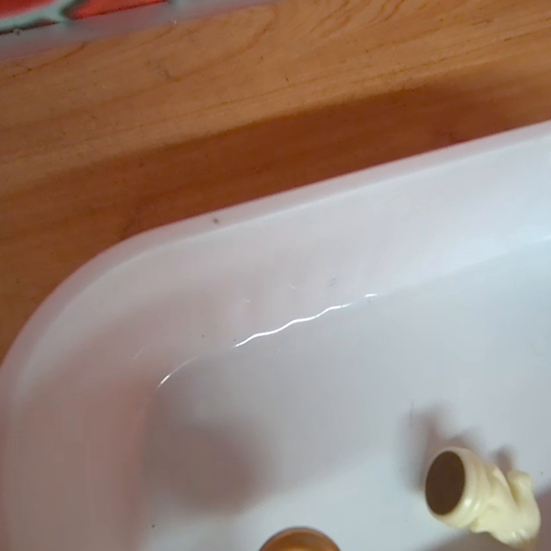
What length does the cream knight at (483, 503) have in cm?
~4.4 centimetres
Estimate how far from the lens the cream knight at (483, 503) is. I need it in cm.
~14.4 centimetres
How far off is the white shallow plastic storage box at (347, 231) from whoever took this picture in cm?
~13.0 centimetres
